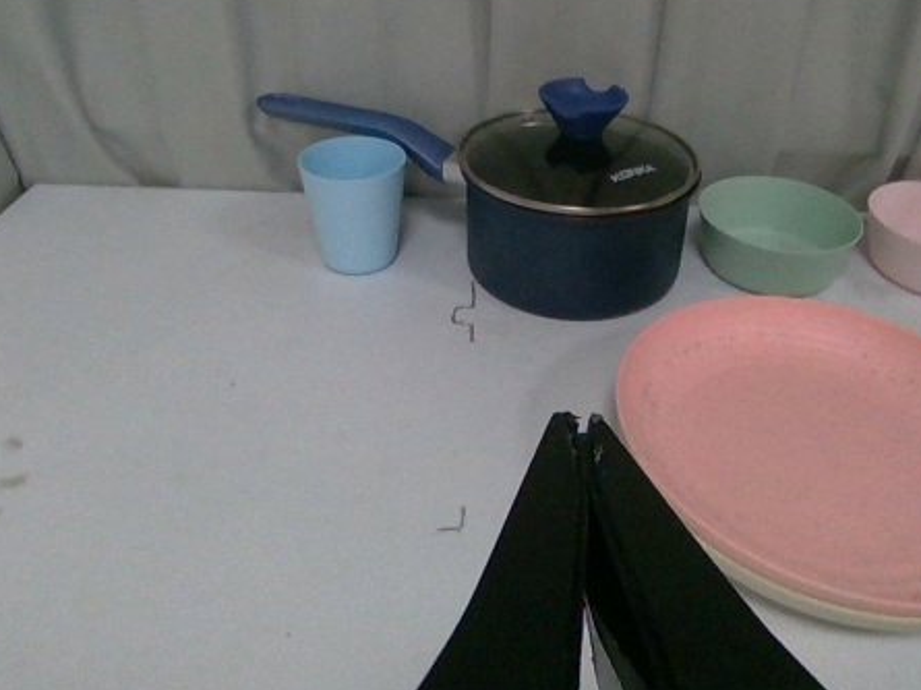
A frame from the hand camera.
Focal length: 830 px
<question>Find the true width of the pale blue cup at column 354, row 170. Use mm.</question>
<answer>62</answer>
